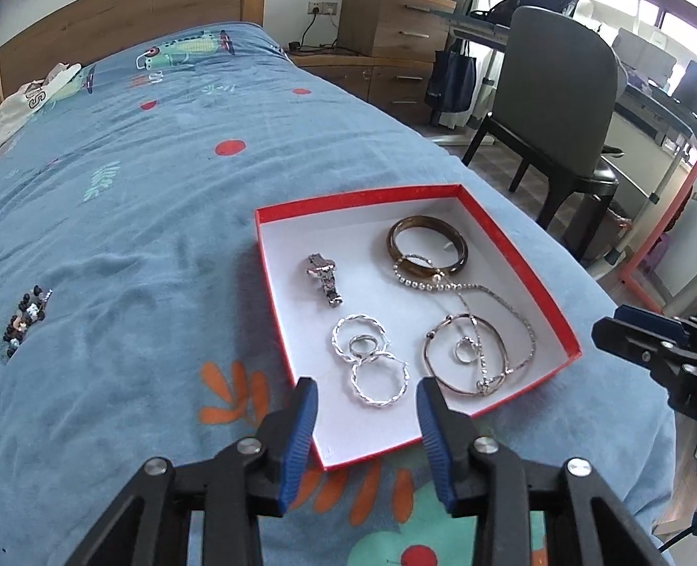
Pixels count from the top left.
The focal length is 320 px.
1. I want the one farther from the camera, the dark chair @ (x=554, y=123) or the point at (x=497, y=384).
the dark chair @ (x=554, y=123)
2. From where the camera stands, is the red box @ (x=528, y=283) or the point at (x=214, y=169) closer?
the red box @ (x=528, y=283)
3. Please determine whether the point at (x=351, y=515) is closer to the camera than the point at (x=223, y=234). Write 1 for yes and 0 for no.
1
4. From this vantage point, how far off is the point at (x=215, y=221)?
294 mm
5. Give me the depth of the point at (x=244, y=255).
267 mm
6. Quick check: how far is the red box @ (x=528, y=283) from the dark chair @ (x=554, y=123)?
774 mm
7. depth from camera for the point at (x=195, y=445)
163 mm
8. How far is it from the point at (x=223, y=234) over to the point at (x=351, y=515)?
254 mm
